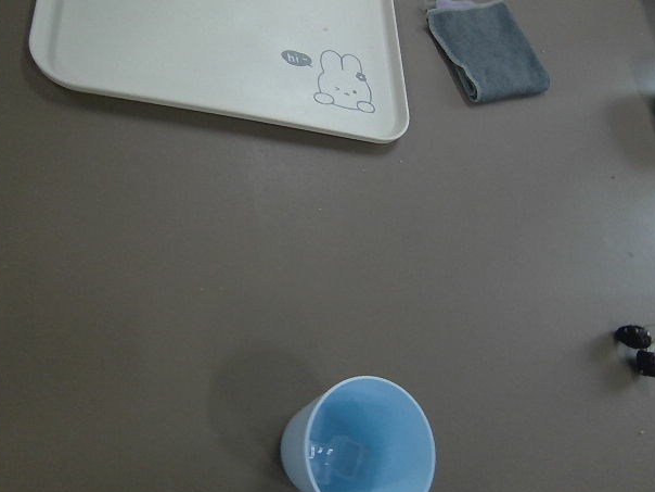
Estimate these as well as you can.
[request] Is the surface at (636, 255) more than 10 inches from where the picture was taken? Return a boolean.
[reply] True
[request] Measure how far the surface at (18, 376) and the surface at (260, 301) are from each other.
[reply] 6.0 inches.
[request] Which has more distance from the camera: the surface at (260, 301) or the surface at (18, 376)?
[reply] The surface at (260, 301).
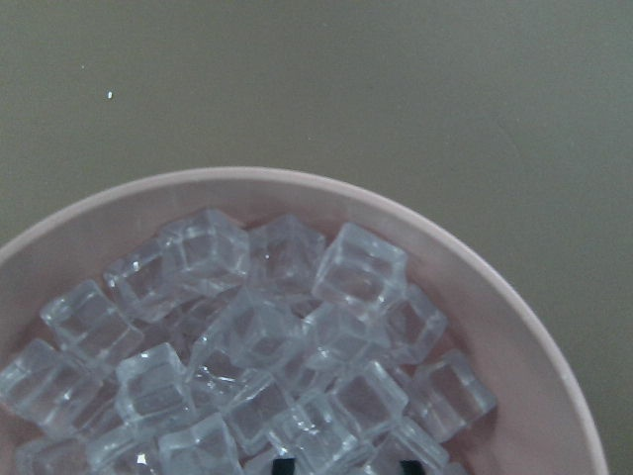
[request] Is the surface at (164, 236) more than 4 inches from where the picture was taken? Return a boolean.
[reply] True
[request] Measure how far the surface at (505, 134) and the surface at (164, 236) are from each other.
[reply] 6.8 inches.
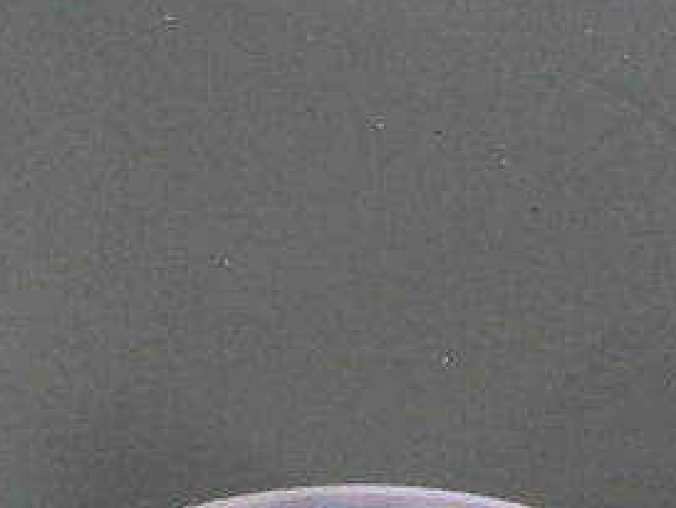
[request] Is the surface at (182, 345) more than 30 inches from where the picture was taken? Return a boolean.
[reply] False
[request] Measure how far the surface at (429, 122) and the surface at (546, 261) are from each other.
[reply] 1.6 inches.
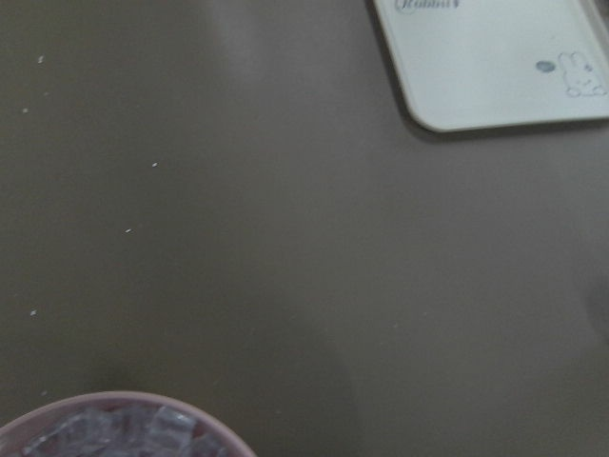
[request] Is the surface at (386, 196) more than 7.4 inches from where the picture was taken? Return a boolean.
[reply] True
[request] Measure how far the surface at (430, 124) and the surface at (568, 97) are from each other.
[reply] 7.8 inches.
